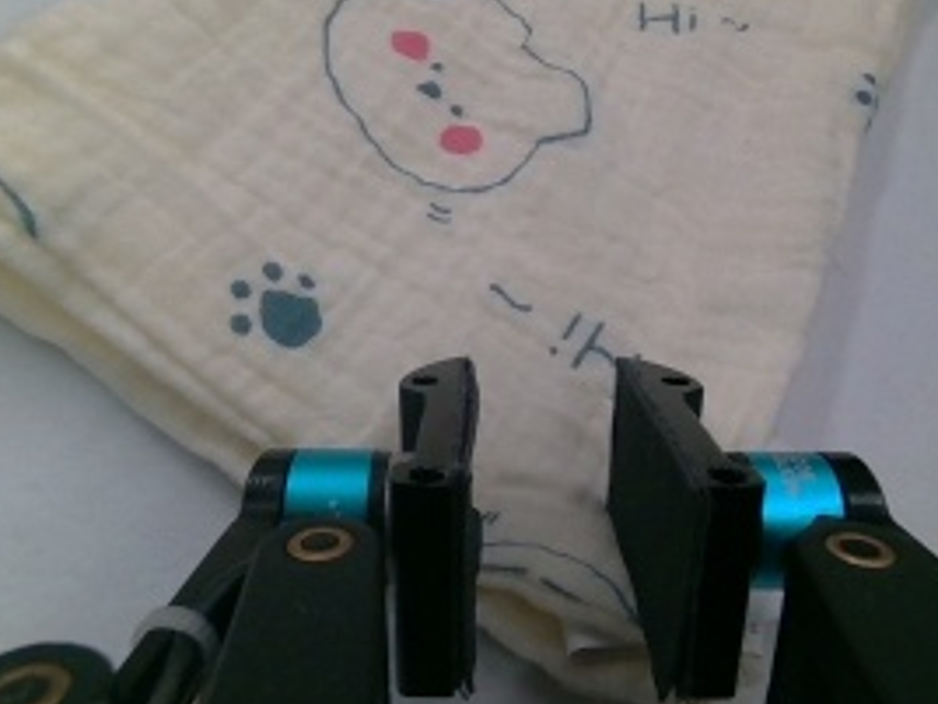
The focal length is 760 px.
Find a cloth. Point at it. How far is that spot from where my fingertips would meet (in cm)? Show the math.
Where the fingertips would meet: at (534, 439), depth ≈ 11.4 cm
Cloth: at (292, 183), depth ≈ 12.9 cm
Forward = object depth - fingertip depth = 12.9 - 11.4 = 1.5 cm
Right of the fingertips ≈ -4.0 cm
Down from the fingertips ≈ -4.2 cm
Distance = sqrt(forward^2 + right^2 + down^2) = sqrt(1.5^2 + (-4.0)^2 + (-4.2)^2) = 6.0 cm
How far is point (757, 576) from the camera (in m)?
0.074
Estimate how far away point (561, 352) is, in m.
0.115
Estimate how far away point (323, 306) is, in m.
0.121
